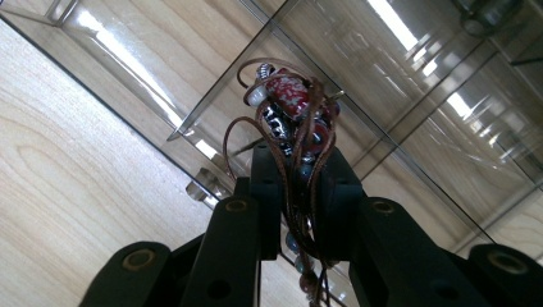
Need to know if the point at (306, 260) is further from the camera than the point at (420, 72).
no
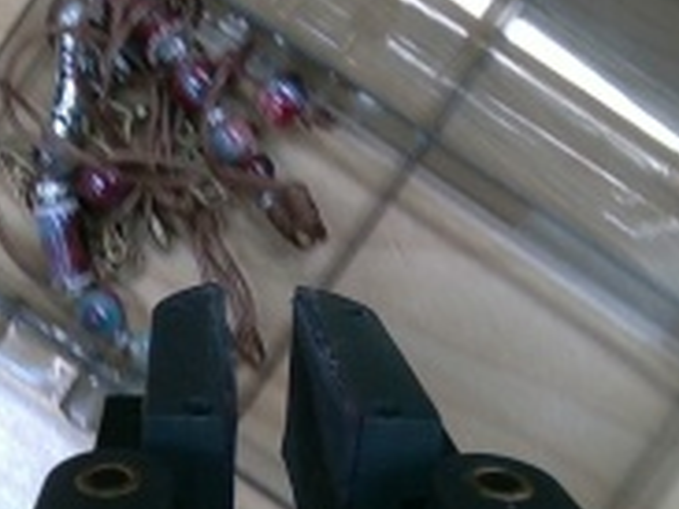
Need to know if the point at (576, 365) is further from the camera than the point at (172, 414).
yes
